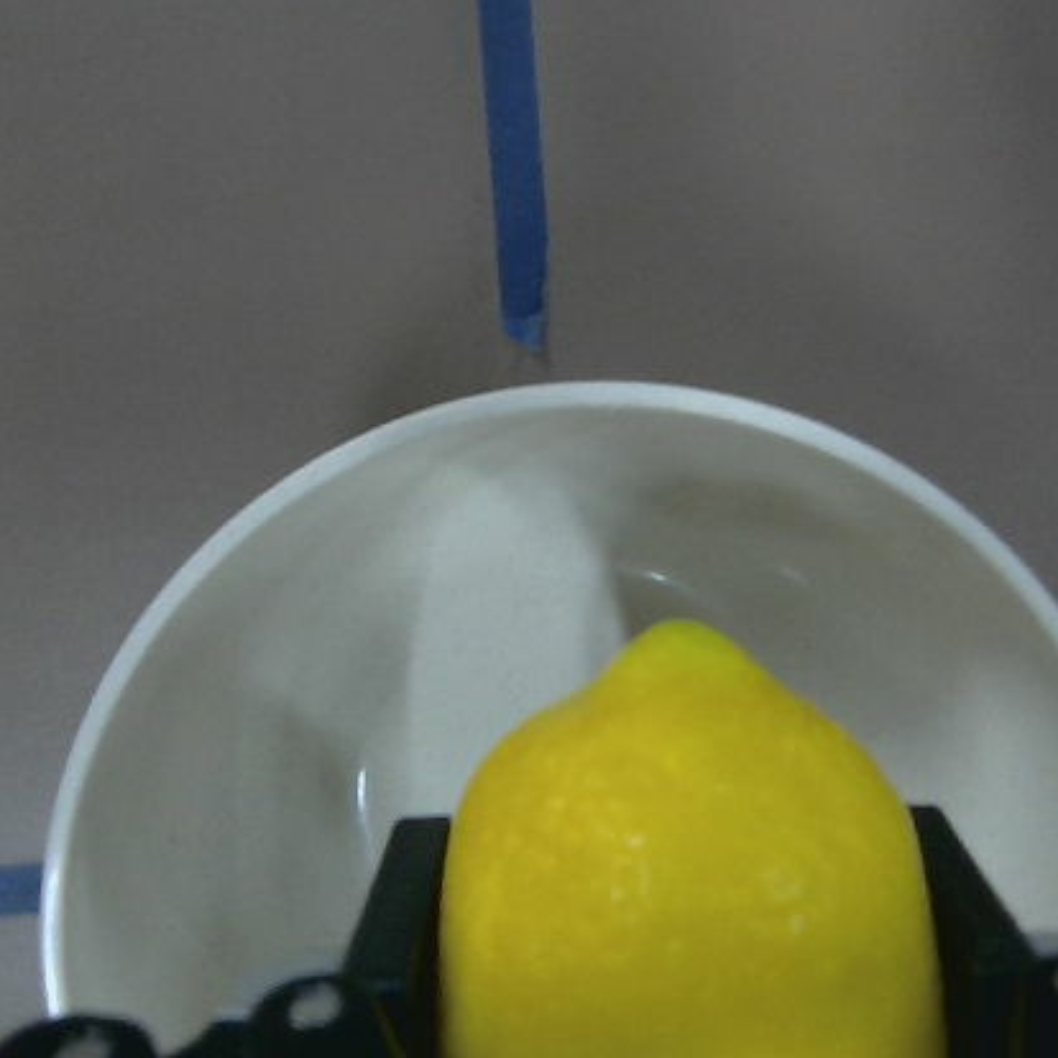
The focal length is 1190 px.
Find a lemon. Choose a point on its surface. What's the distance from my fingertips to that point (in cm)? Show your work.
Where the fingertips would meet: pixel (662, 872), depth ≈ 16.0 cm
Lemon: pixel (686, 865), depth ≈ 13.1 cm
Forward = object depth − fingertip depth = 13.1 − 16.0 = -2.9 cm
Right of the fingertips ≈ 0.0 cm
Down from the fingertips ≈ -1.1 cm
Total distance = √(forward² + right² + down²) = √((-2.9)² + 0.0² + (-1.1)²) = 3.1 cm
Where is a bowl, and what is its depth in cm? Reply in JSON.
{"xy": [310, 688], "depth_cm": 20.8}
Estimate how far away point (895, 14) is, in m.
0.226
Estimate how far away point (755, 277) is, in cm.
22.8
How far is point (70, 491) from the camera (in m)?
0.229
